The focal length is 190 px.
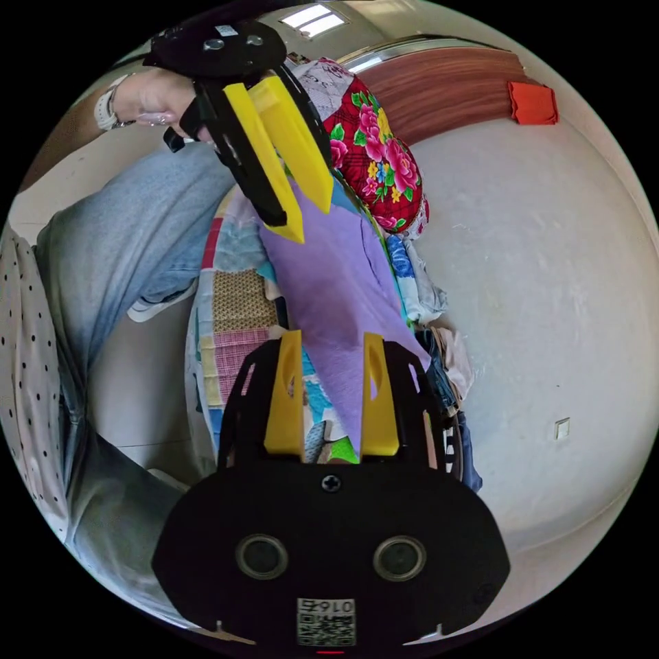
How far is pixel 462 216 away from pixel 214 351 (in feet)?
4.802

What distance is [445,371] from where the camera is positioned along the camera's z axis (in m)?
0.667

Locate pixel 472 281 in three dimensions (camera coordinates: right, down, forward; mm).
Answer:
(854, -320, 928)

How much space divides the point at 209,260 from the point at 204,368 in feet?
0.470

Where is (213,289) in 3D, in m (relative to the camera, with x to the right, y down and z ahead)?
(-0.147, -0.059, 0.220)

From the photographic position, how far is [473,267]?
921 mm

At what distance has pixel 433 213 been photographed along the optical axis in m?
1.039

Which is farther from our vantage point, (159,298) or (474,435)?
(474,435)

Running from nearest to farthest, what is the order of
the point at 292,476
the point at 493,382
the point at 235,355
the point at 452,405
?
the point at 292,476 < the point at 235,355 < the point at 452,405 < the point at 493,382

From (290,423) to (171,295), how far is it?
0.743 meters

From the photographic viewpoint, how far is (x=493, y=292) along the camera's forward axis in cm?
85.4

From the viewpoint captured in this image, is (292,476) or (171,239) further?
(171,239)

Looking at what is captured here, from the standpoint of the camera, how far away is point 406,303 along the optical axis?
0.746 meters

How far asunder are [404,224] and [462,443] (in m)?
1.096

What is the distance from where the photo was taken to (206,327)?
0.210m

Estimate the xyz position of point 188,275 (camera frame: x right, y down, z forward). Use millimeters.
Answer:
(-317, -137, 363)

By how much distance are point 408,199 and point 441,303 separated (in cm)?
56.4

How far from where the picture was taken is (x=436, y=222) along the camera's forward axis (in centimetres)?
103.6

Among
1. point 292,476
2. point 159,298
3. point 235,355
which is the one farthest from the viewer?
point 159,298

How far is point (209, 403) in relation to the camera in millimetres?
198

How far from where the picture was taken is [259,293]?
233mm

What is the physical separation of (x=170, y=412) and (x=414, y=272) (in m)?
1.158
